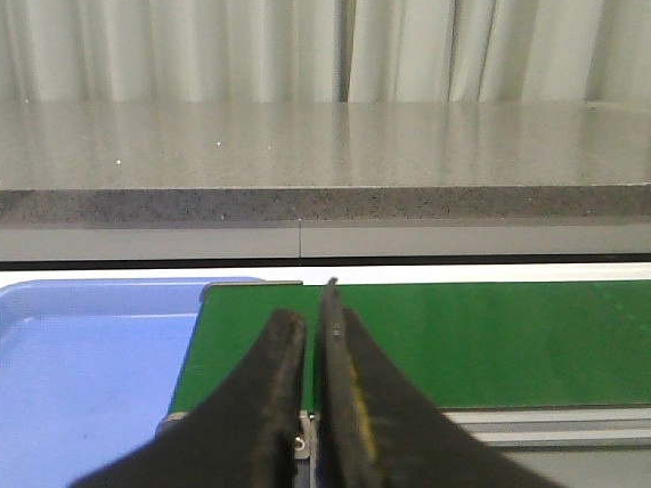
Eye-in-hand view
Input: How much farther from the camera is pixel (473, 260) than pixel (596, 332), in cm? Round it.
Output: 26 centimetres
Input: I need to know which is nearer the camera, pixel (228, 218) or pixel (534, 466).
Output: pixel (534, 466)
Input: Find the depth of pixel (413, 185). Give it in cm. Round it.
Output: 61 centimetres
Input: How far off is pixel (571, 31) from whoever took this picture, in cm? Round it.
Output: 111 centimetres
